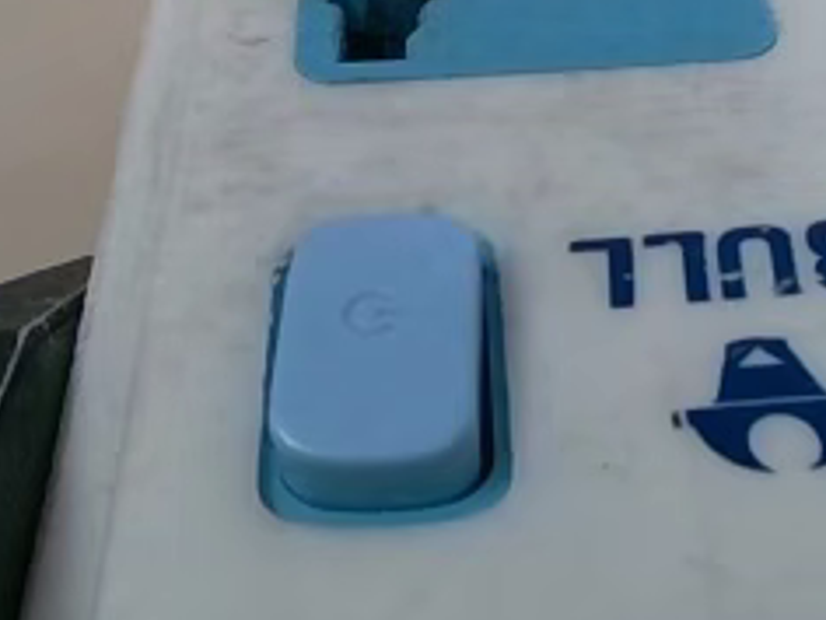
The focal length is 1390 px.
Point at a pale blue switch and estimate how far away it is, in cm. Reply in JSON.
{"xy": [376, 401], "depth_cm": 6.7}
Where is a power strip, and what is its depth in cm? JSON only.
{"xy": [596, 488], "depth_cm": 6.6}
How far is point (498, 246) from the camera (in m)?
0.076
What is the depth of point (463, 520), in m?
0.065
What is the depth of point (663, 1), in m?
0.092
